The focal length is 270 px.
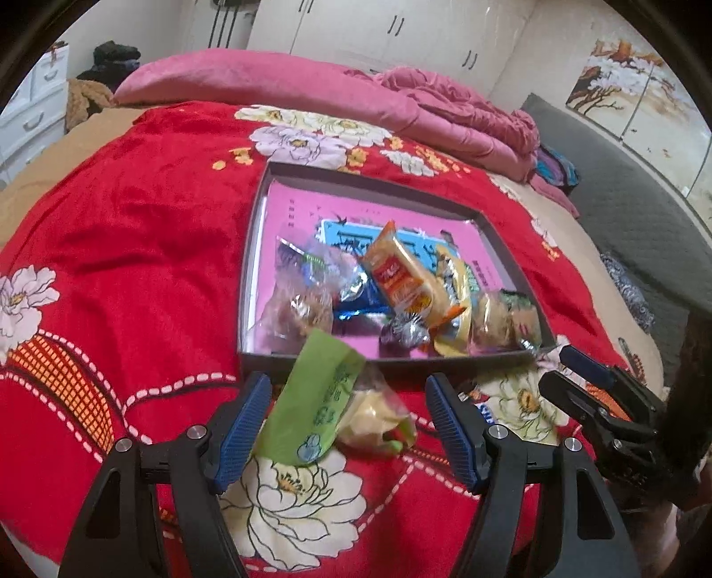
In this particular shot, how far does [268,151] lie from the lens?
12.55 inches

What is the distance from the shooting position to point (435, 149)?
65.7 cm

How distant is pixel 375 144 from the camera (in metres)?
0.45

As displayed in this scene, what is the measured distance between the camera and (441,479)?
6.01 inches

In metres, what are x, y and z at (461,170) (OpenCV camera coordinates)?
(0.243, -0.295, 0.515)

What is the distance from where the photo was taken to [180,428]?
114 millimetres

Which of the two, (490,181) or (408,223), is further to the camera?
(490,181)

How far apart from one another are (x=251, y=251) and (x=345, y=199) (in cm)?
15.2

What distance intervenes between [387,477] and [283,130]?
45.6cm

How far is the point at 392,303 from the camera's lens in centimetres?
21.6

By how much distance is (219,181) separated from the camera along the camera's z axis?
0.844ft

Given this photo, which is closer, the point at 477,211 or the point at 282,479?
the point at 282,479

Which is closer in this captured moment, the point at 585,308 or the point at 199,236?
the point at 199,236

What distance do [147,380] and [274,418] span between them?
77 mm

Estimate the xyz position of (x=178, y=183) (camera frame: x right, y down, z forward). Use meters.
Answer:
(-0.187, -0.132, 0.235)

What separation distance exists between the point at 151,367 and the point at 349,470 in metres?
0.13

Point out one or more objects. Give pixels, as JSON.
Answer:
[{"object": "tray", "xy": [253, 249]}]

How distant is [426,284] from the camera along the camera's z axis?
0.20 m
